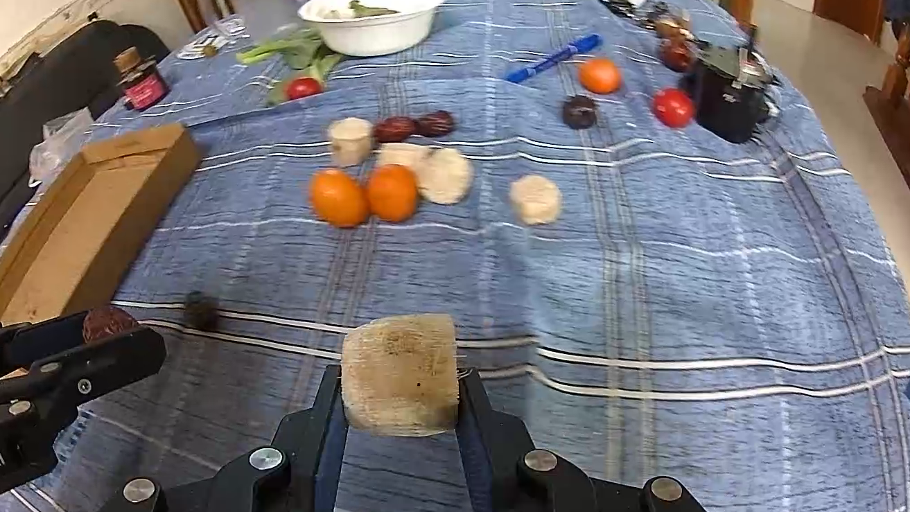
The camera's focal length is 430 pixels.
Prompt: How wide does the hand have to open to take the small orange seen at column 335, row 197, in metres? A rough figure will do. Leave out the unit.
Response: 0.03

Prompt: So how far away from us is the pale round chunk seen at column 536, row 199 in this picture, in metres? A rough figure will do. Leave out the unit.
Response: 0.22

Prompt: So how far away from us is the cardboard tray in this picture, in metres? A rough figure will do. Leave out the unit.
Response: 0.32

